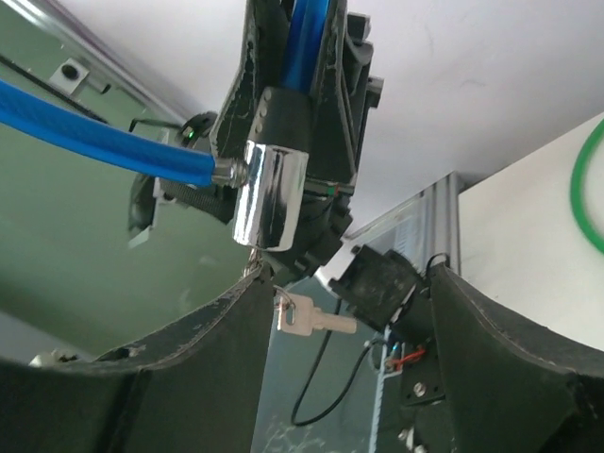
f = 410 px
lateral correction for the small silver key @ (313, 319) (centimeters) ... left by 2
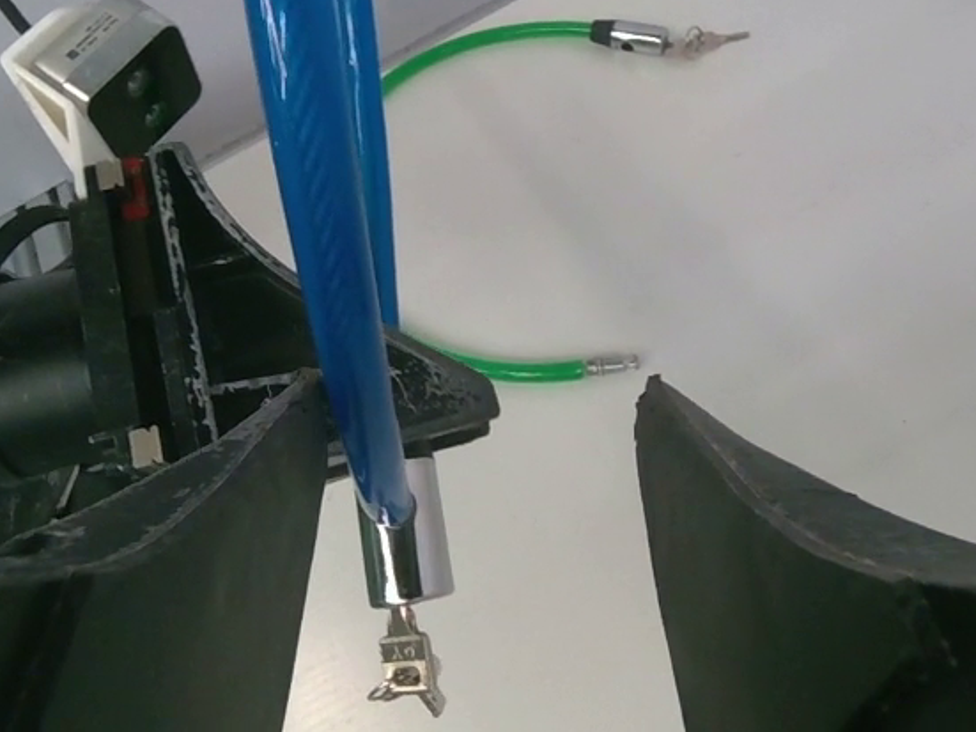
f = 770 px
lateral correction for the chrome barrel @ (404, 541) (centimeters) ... left by 2
